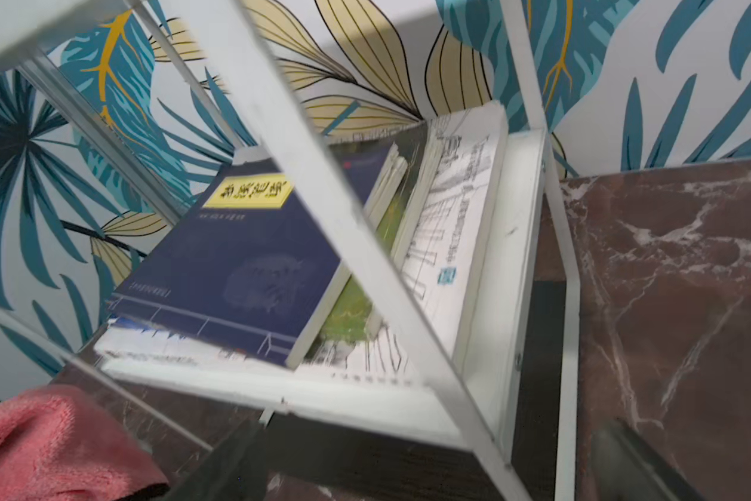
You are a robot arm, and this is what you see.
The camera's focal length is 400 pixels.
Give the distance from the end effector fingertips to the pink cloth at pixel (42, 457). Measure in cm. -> 32.7 cm
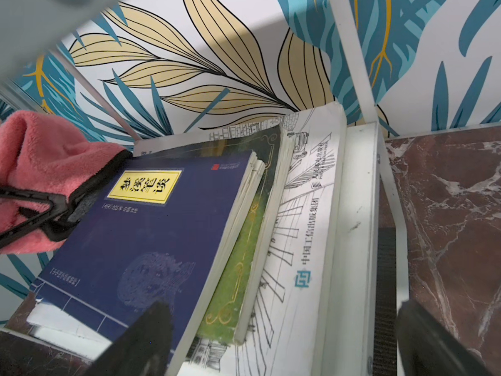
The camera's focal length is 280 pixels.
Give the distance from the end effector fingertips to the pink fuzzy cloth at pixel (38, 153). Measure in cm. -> 30.6 cm
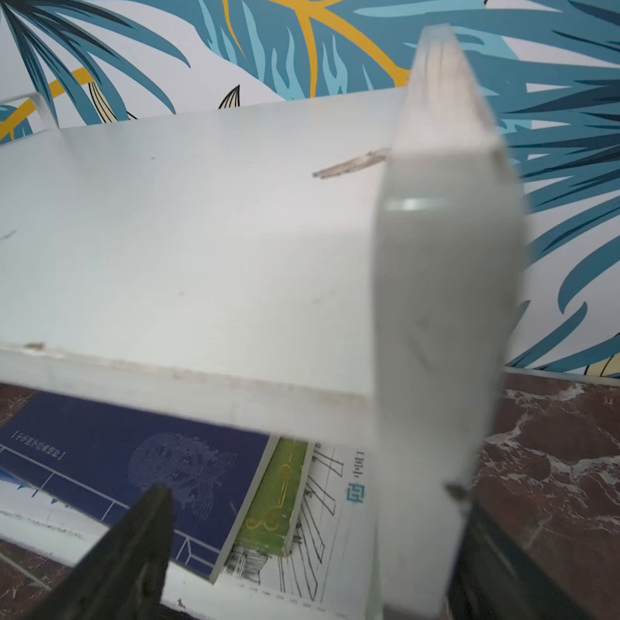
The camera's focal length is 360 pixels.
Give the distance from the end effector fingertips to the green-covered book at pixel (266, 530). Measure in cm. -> 10.2 cm
